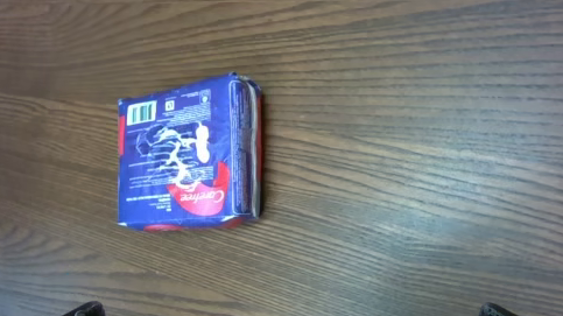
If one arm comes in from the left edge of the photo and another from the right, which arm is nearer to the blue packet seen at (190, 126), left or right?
Left
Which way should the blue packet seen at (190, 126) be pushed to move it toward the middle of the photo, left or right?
Right
